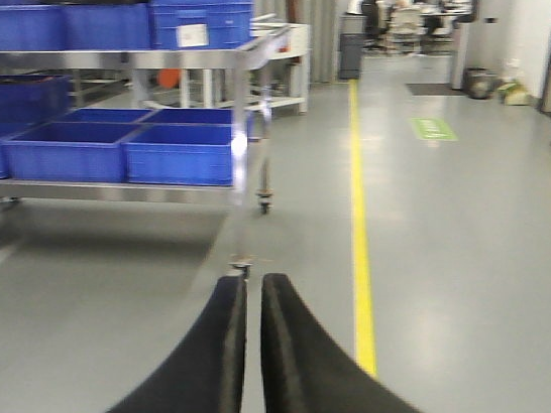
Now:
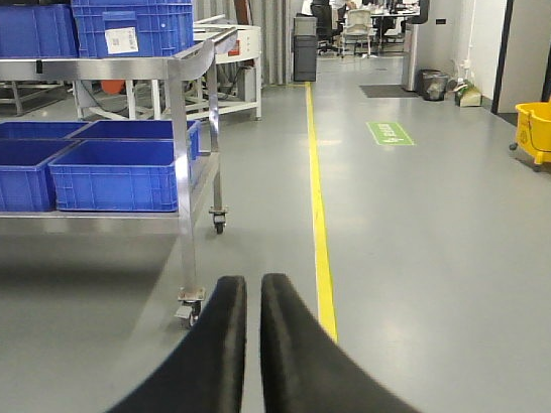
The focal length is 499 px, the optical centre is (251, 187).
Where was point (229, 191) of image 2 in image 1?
[275, 178]
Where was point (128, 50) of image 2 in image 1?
[198, 44]
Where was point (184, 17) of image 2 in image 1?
[245, 15]
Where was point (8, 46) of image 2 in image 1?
[96, 40]
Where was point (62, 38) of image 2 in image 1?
[141, 33]
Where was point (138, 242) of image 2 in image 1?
[193, 218]
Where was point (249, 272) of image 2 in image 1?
[292, 249]
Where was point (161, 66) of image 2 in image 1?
[228, 58]
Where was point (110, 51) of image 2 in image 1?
[183, 45]
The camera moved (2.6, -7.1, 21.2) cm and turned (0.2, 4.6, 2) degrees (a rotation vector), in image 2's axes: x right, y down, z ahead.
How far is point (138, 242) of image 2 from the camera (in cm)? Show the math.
Same point in image 1: (193, 218)
Lens distortion: small
With the camera's turn undone = (193, 218) rotated by (-0.2, -4.6, -2) degrees = (153, 223)
Disparity in y = 223 - 242 = -19 px
Pixels from centre = 223 - 187 = 36 px
Depth = (focal length * move down - pixels from centre * move ahead) / disparity = (499 * (-7.1) - 36 * 21.2) / (-19) = (-3542.9 - 763.2) / (-19) = -4306.1 / (-19) = 226.6 cm
